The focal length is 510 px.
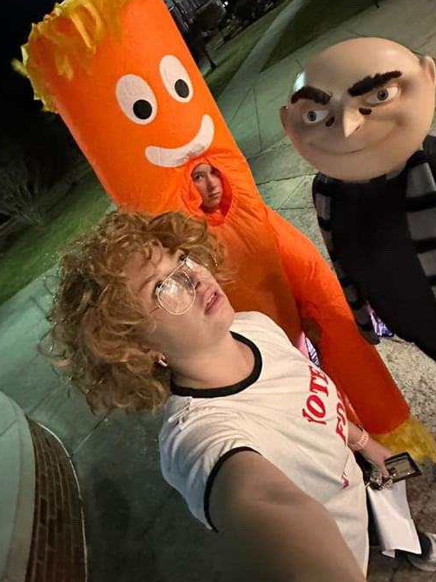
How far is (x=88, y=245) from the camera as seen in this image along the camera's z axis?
156 centimetres

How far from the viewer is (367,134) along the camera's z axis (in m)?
1.26

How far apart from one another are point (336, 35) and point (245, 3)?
650 inches

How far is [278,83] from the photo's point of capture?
8.69 m

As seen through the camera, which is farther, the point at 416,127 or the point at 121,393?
the point at 121,393

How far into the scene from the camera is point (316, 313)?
7.97ft

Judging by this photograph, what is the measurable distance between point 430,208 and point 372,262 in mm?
308

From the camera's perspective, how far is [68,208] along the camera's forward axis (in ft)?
41.3

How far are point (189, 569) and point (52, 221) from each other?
1088cm

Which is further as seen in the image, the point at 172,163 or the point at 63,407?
the point at 63,407

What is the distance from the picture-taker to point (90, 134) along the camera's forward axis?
222 centimetres

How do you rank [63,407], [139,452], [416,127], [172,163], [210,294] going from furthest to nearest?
[63,407] → [139,452] → [172,163] → [210,294] → [416,127]

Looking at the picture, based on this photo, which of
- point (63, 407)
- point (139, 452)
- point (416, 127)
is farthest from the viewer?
point (63, 407)

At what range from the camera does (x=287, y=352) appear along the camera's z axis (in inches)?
64.7

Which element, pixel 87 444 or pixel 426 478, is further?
pixel 87 444

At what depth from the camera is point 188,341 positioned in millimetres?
1442

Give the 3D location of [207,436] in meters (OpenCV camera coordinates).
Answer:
(-0.03, 0.34, 1.26)

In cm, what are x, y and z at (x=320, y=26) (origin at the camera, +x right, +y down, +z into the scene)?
(223, -573, 1046)

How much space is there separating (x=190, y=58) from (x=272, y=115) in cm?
535

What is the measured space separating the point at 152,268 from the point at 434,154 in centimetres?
84

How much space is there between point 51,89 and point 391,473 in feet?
6.81

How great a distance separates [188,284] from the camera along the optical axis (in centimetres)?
152

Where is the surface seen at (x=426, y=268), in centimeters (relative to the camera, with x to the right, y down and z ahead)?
(57, -6, 139)
